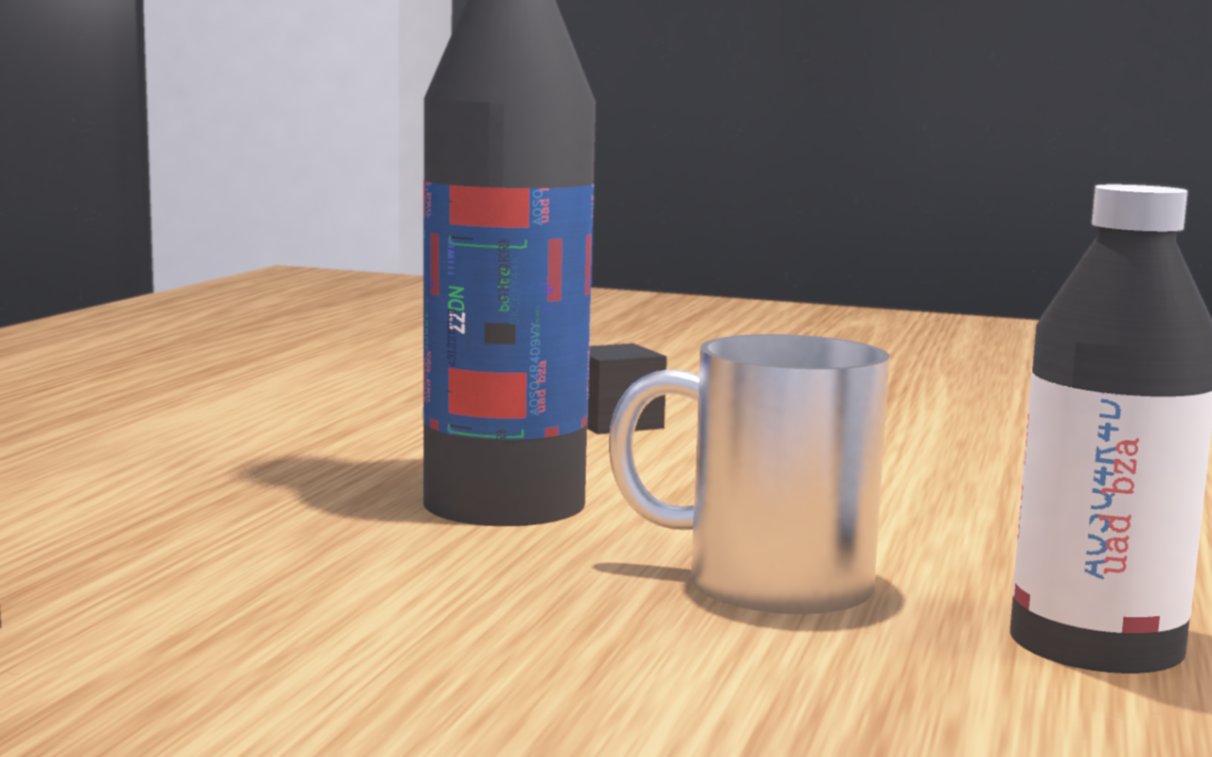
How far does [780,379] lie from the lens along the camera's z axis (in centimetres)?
55.6

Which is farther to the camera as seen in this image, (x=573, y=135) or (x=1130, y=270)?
(x=573, y=135)

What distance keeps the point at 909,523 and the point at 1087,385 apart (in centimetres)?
19.3

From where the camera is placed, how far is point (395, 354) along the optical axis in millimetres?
1055

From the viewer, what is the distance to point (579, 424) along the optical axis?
684mm

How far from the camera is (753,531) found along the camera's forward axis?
0.571 metres

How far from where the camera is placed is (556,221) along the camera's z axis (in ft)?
2.137

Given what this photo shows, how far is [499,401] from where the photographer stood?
660 millimetres

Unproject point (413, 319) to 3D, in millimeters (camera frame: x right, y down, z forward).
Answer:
(-153, -47, 1199)

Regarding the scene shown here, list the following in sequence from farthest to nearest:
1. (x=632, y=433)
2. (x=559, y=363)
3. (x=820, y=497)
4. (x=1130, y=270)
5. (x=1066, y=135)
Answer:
(x=1066, y=135), (x=559, y=363), (x=632, y=433), (x=820, y=497), (x=1130, y=270)

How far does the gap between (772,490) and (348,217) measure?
2.570 metres

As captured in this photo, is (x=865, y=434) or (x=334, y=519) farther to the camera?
(x=334, y=519)

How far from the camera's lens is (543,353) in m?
0.660

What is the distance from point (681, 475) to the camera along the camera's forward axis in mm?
764

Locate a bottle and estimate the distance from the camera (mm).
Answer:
[1116,448], 510 mm

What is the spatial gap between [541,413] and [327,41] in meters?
2.473

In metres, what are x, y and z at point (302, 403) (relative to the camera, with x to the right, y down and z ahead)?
(-0.181, 0.015, 0.899)

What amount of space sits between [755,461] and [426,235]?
194mm
